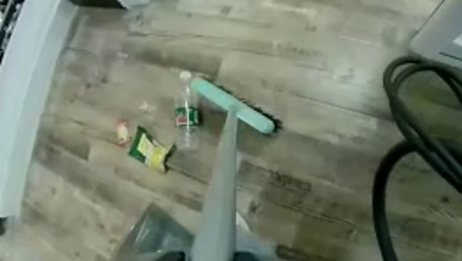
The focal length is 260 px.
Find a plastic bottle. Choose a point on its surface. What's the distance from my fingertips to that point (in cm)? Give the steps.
Where the fingertips would meet: pixel (196, 254), depth ≈ 10.7 cm
Plastic bottle: pixel (186, 112), depth ≈ 78.7 cm
Ahead = object depth − fingertip depth = 78.7 − 10.7 = 68.0 cm
Right of the fingertips ≈ -7.3 cm
Down from the fingertips ≈ -10.3 cm
Straight-line distance = √(ahead² + right² + down²) = √(68.0² + (-7.3)² + (-10.3)²) = 69.2 cm
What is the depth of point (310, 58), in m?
0.760
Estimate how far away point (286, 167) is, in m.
0.745
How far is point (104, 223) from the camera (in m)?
0.915
